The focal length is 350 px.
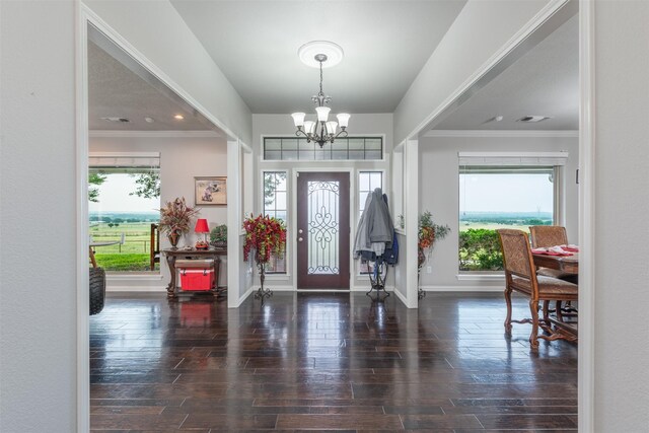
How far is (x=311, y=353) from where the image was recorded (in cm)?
317

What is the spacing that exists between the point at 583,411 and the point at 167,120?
218 inches

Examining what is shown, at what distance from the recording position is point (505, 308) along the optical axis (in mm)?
4719

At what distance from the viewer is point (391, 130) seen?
18.9 feet

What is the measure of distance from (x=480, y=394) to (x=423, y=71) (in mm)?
3250

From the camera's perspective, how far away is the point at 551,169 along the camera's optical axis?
6.10 metres

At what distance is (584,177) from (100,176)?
691 cm

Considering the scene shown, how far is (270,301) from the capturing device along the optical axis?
509 centimetres

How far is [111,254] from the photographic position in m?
6.47

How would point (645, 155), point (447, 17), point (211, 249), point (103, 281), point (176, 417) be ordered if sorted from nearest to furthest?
point (645, 155), point (176, 417), point (447, 17), point (103, 281), point (211, 249)

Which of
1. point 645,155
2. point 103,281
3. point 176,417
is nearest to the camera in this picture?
point 645,155

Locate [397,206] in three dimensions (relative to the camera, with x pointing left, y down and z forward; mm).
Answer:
(-1147, -160, 5480)

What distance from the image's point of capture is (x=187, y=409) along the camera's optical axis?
2.30 metres

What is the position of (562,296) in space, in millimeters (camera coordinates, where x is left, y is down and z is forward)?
(-2327, 784, 3391)

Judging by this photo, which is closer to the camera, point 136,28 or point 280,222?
point 136,28

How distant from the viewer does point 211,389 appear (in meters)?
2.54

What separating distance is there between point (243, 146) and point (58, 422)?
4.14m

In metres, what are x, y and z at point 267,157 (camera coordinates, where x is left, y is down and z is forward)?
(0.96, -0.99, 5.81)

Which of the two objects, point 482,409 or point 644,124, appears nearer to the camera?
point 644,124

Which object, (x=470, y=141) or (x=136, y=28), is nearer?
(x=136, y=28)

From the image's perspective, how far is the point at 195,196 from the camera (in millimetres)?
5887

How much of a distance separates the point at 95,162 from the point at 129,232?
1.33 m

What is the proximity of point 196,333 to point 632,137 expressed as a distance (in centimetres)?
387
